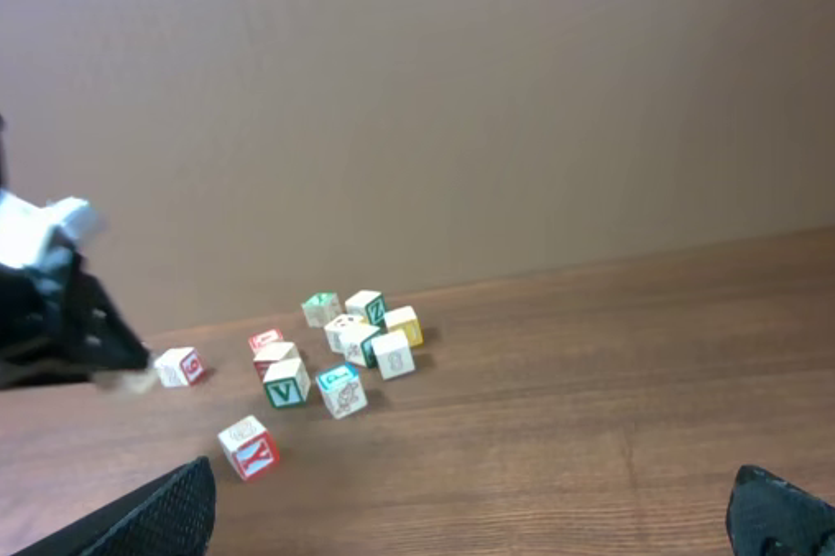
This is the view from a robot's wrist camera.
(1) In the camera's view, would moving the gripper a little to the right bring it sideways nearer to the pale wooden cube at [339, 385]?
Solution: No
(2) After a left-right flip of the picture, where would the pale pretzel-marked cube at [401, 319] sit relative to the red-faced cube at [249, 444]: left or right?
Solution: Left
(3) To slide the red-faced cube at [249, 444] away from the centre of the photo, which side of it should I push, left or right?
Solution: Right
(4) A graduated filter darkens the photo progressively toward its top edge. Which of the pale pretzel-marked cube at [401, 319] or the red-faced cube at [249, 444] gets darkened more?
Solution: The pale pretzel-marked cube
